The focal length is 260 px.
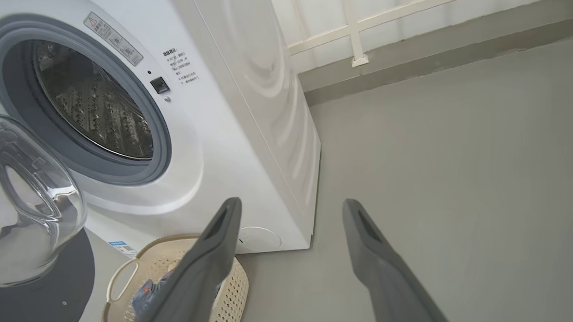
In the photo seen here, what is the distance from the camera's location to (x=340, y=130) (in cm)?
91.3

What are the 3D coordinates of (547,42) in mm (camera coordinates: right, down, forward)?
(882, -401, 838)

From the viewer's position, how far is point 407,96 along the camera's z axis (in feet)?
3.02

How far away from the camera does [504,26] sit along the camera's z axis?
0.90 metres

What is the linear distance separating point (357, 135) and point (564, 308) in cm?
61.2

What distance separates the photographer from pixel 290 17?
1.07m

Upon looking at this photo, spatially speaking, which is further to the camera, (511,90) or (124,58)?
(511,90)

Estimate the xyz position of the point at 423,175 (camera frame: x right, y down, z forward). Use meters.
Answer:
(0.335, 0.037, 0.629)

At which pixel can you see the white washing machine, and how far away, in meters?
(243,107), 0.400 meters

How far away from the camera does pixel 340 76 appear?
1080mm

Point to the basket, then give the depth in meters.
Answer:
(230, 294), 0.501 meters

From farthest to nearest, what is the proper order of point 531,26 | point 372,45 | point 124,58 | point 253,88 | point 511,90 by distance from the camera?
point 372,45, point 531,26, point 511,90, point 253,88, point 124,58

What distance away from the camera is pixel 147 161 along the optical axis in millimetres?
532

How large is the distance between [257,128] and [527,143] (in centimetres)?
62.2

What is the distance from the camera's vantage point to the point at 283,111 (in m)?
0.56

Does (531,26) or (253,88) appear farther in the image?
(531,26)

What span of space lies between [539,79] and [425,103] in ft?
1.01

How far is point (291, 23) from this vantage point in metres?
1.08

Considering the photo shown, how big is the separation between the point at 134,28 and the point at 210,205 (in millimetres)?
328
